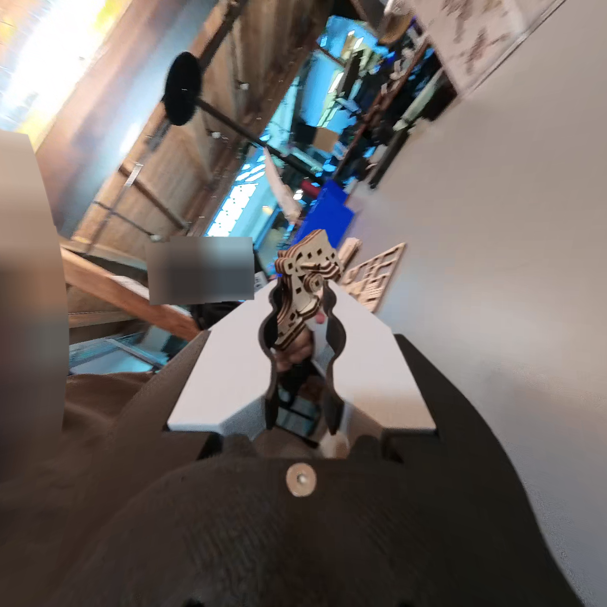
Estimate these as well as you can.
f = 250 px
> Depth reading at the spot at pixel 550,527? I need it in inches.
It's about 3.2 inches away.
> Please report the distance between the lens and the spot at pixel 422,116. I need it in inches.
17.6 inches.
> need distance the spot at pixel 550,527 to the spot at pixel 154,410
I need it in inches.
Around 5.0 inches.
> Which of the spot at pixel 154,410 and the spot at pixel 74,246 is at the greater distance from the camera?
The spot at pixel 74,246 lies farther out.
> Camera-wise, the spot at pixel 501,258 or the spot at pixel 530,352, which is closer?
The spot at pixel 530,352 sits closer.
